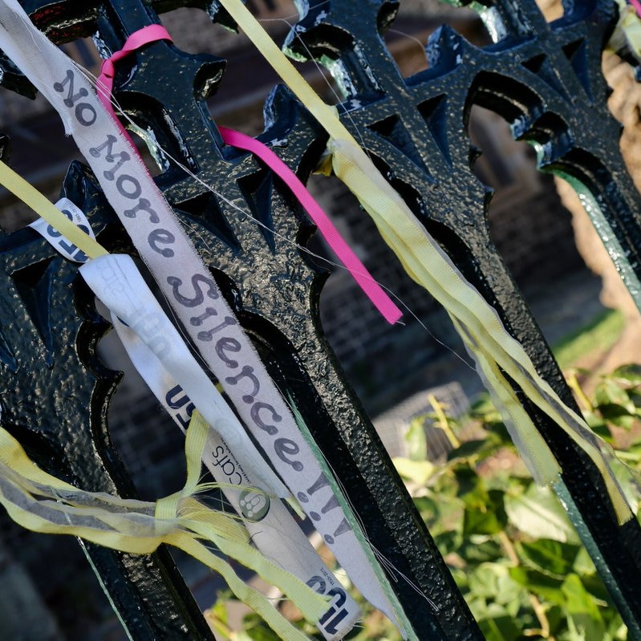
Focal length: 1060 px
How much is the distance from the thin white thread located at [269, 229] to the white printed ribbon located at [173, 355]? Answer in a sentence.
The thin white thread located at [269, 229] and the white printed ribbon located at [173, 355] sit about 9.4 centimetres from each other.
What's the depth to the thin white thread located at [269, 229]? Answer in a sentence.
The camera depth at the thin white thread located at [269, 229] is 56.5 centimetres.
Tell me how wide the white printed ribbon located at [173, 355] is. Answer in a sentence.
The true width of the white printed ribbon located at [173, 355] is 2.9 centimetres.
